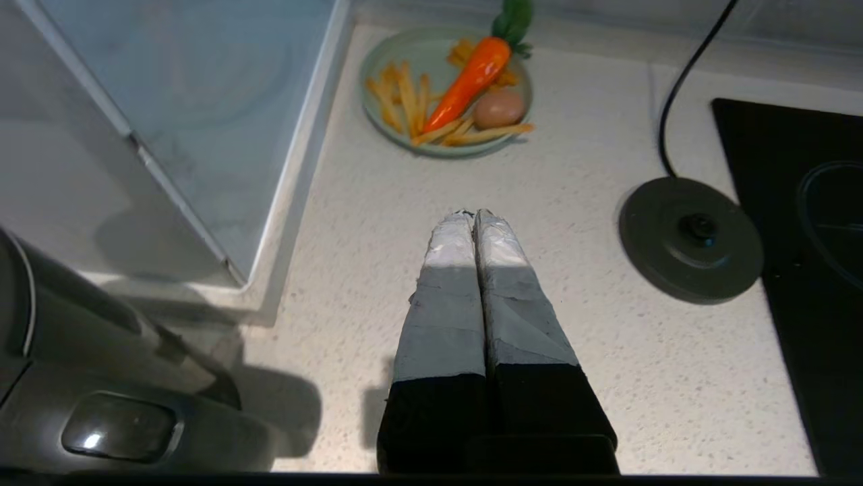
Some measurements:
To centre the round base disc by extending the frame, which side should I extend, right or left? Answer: right
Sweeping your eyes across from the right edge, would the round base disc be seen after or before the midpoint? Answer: before
